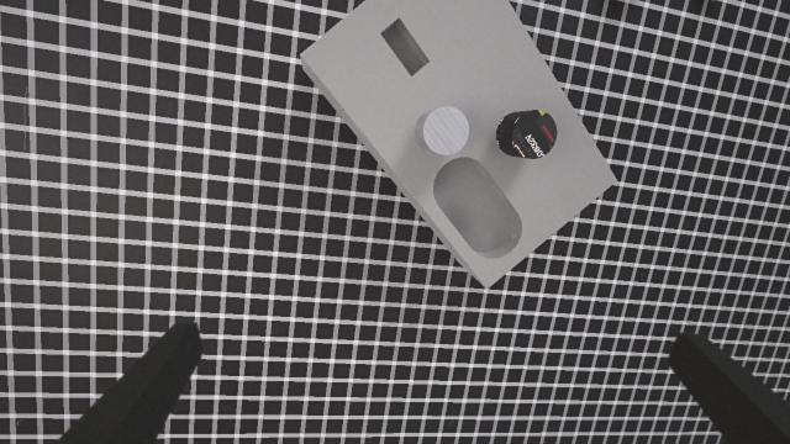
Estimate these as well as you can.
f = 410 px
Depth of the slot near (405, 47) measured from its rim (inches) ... 0.6 inches
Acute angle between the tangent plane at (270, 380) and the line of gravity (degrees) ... 90 deg
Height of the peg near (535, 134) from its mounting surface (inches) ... 1.0 inches
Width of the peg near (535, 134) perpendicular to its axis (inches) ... 1.3 inches
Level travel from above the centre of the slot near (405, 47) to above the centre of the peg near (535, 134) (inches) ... 3.9 inches
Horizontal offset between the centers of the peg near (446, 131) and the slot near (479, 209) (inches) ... 2.6 inches
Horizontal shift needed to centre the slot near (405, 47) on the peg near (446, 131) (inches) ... 2.3 inches
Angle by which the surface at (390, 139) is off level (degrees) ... 0 deg
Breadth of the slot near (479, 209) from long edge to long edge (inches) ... 1.7 inches
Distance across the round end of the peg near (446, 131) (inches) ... 1.2 inches
